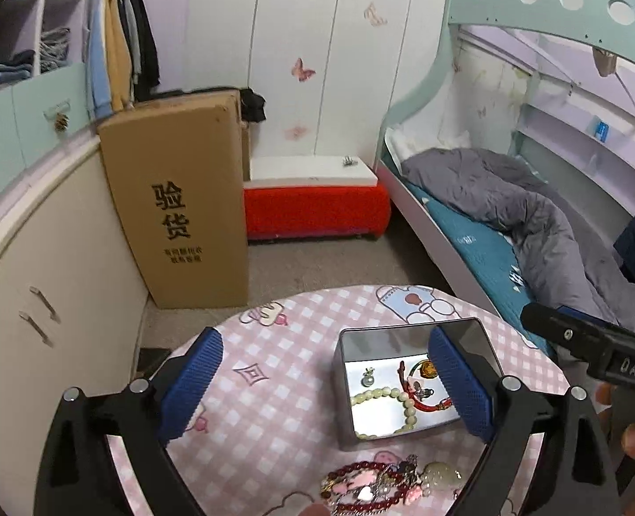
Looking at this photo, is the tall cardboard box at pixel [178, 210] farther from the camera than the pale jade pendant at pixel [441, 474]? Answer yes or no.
yes
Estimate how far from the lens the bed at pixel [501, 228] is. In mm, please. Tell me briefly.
It's 994 mm away.
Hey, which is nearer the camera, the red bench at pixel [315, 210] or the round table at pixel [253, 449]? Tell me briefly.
Looks like the round table.
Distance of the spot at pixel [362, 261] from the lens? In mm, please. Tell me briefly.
Maybe 1446 mm.
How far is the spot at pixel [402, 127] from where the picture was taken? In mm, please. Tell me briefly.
Close to 1422 mm.
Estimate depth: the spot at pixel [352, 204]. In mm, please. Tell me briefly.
It's roughly 1347 mm from the lens.
